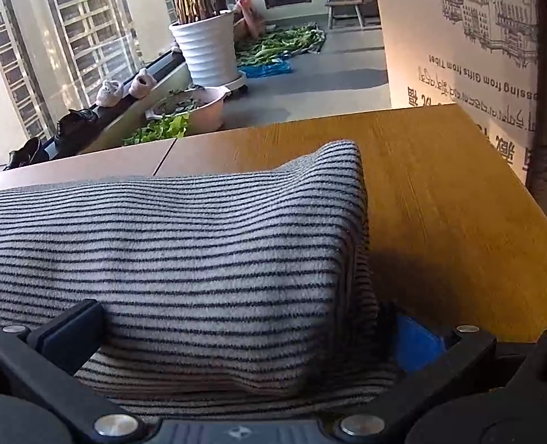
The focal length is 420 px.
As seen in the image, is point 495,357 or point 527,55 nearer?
point 495,357

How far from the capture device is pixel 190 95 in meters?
1.823

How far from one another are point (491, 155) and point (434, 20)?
551 mm

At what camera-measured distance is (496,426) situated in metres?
0.052

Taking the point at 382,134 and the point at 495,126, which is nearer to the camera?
the point at 382,134

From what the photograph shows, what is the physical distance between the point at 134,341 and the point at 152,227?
44 millimetres

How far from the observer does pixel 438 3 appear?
651 mm

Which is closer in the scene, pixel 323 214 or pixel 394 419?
pixel 394 419

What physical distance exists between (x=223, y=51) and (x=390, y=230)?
6.365 feet

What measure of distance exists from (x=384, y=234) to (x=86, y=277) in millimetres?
156

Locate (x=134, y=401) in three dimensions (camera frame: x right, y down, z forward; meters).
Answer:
(-0.055, 0.073, 0.151)

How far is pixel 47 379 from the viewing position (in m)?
0.065

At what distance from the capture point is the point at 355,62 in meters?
2.283

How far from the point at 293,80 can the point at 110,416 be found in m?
2.267

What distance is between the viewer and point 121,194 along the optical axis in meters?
0.174

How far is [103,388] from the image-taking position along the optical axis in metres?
0.146

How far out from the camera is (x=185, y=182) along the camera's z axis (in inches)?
6.95

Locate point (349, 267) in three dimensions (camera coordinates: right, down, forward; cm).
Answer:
(2.5, 1.5, 13.4)

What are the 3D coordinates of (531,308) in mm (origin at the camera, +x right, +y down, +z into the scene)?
(120, 41, 164)

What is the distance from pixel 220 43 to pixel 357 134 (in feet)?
5.904

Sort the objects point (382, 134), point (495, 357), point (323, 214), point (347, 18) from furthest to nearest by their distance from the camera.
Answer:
point (347, 18)
point (382, 134)
point (323, 214)
point (495, 357)

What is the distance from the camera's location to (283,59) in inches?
99.78

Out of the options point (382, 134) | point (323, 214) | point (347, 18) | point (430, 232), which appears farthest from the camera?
point (347, 18)
